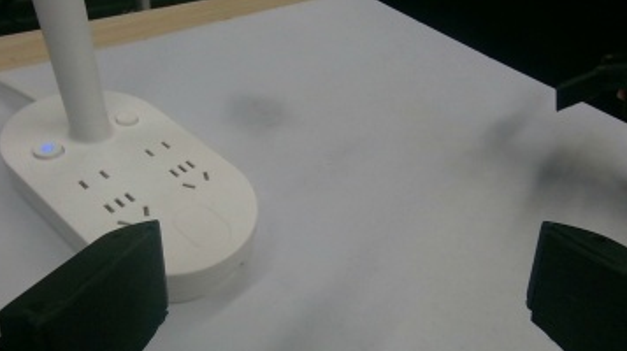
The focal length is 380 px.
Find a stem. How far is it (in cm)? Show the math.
Pixel: (72, 65)
Edges: (55, 73), (95, 61)
Apparent span = √((95 − 55)² + (73 − 61)²) = 42 px
True span ≈ 2.3 cm
Depth = focal length × true span / apparent span = 380 × 2.3 / 42 = 20.8 cm
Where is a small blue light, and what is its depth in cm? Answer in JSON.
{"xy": [46, 150], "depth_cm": 22.5}
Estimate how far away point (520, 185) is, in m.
0.365
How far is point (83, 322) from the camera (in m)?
0.062
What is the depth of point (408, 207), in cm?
30.9
